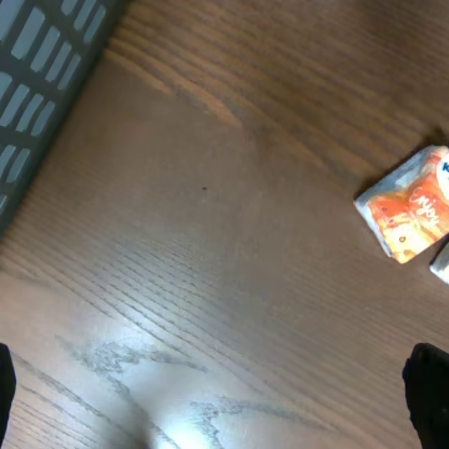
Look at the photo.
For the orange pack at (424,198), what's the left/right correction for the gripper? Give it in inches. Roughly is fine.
right by 6
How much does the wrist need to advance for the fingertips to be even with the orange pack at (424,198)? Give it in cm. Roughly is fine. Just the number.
18
